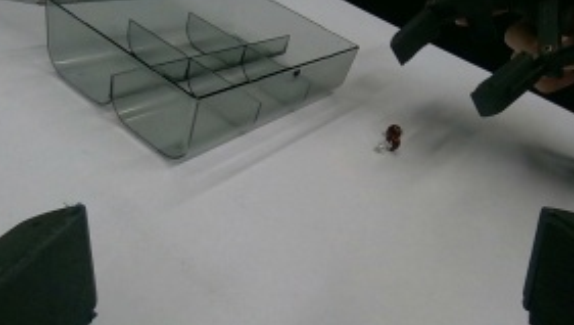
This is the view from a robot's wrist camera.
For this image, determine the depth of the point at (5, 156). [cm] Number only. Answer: 20.7
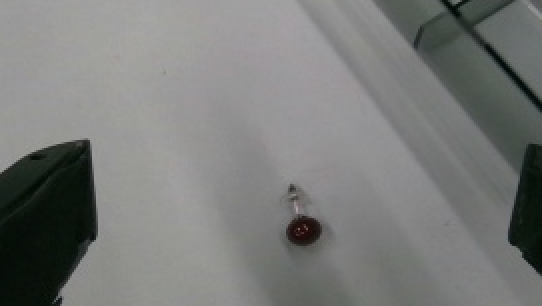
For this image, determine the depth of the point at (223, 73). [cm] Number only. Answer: 16.6
